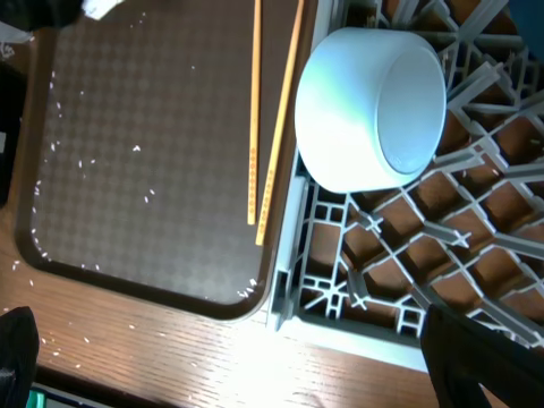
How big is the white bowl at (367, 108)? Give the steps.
Physical size ≈ 10.4 cm
Edges: (371, 28), (371, 190)
Apparent size = 190 − 28 = 162 px
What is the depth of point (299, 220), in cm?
26.2
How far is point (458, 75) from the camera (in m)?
0.297
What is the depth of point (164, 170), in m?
0.377
